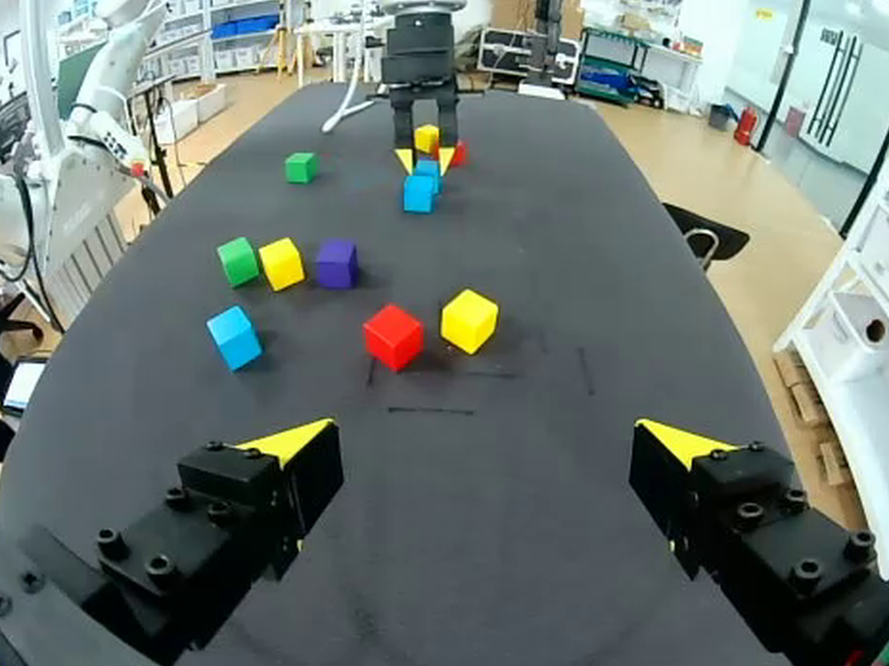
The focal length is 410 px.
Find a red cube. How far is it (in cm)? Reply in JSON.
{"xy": [393, 332], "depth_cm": 27.1}
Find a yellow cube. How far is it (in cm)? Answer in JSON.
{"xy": [470, 318], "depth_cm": 29.1}
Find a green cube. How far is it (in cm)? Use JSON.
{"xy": [240, 259], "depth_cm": 30.4}
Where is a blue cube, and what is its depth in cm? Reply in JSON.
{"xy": [230, 328], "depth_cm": 24.4}
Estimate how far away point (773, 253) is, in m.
2.08
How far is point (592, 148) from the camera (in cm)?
66.2
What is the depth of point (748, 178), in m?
2.98
